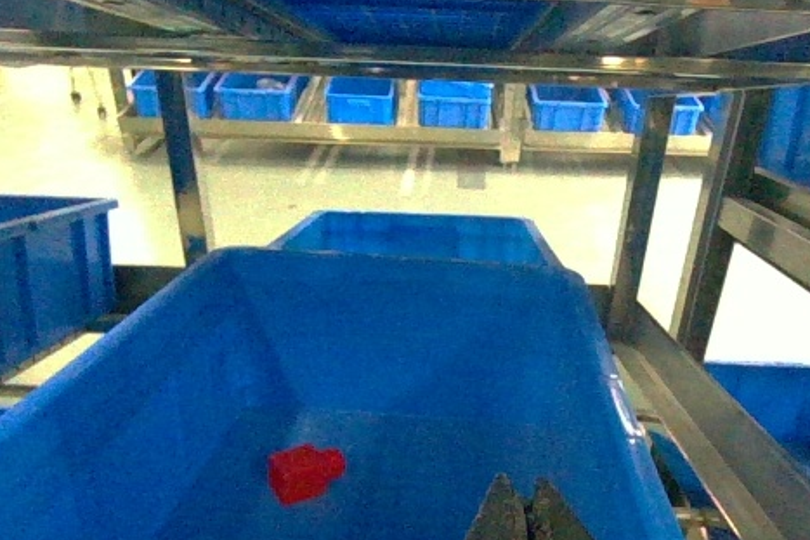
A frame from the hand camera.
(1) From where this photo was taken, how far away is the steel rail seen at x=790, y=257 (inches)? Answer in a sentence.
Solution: The estimated depth of the steel rail seen at x=790, y=257 from the camera is 32.3 in.
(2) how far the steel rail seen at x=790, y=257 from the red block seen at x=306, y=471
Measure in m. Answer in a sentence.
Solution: From the steel rail seen at x=790, y=257 to the red block seen at x=306, y=471 it is 0.614 m.
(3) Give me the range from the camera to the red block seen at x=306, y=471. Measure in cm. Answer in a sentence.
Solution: The red block seen at x=306, y=471 lies at roughly 56.1 cm from the camera.
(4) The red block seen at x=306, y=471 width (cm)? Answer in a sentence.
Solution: The red block seen at x=306, y=471 has a width of 4.4 cm.
